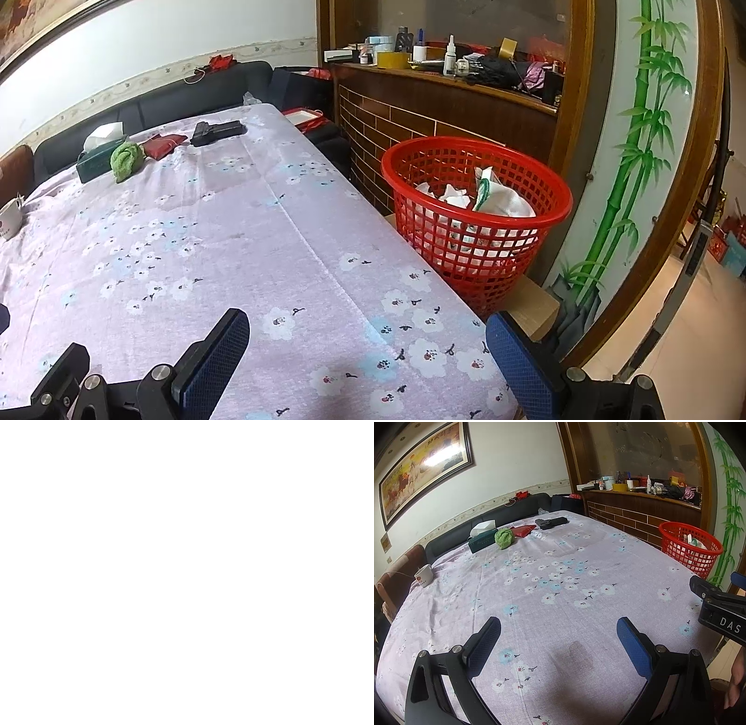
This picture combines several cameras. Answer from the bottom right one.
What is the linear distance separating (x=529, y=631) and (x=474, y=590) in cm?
19.9

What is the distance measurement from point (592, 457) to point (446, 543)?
1938 mm

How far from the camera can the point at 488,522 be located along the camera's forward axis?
0.540 metres

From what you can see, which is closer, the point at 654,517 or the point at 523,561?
the point at 523,561

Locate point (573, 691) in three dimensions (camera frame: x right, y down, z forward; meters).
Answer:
(0.014, 0.114, 0.108)

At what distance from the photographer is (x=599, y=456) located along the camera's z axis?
40.63 inches

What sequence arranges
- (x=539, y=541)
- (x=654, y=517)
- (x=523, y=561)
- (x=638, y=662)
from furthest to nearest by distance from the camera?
1. (x=654, y=517)
2. (x=539, y=541)
3. (x=523, y=561)
4. (x=638, y=662)

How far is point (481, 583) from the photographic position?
30.9 cm

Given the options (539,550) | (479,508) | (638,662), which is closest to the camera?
(638,662)

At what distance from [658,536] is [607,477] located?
0.612 m

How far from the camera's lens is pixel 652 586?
200 mm

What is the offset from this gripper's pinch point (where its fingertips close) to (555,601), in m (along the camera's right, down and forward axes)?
(-0.007, 0.002, 0.093)

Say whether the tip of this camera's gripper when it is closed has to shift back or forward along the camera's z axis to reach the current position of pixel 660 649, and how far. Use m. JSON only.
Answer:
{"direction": "back", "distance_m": 0.070}

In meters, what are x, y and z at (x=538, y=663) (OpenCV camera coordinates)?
(-0.024, 0.099, 0.142)

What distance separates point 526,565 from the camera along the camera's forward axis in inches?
13.24

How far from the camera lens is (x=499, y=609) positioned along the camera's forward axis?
23.0 cm

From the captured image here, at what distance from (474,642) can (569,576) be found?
21.6 cm

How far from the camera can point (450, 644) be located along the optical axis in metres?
0.171

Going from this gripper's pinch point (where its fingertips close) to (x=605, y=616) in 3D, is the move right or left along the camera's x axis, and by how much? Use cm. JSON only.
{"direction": "right", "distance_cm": 6.3}

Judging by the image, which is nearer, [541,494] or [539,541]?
[539,541]

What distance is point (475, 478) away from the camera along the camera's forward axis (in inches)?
49.03

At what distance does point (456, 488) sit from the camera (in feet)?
3.962

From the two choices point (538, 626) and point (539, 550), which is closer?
point (538, 626)

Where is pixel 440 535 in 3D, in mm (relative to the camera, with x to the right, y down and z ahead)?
(-1553, -539, 1325)

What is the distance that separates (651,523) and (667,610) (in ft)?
2.227

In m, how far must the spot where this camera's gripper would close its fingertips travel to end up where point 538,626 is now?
0.073

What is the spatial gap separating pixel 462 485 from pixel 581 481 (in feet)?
4.842
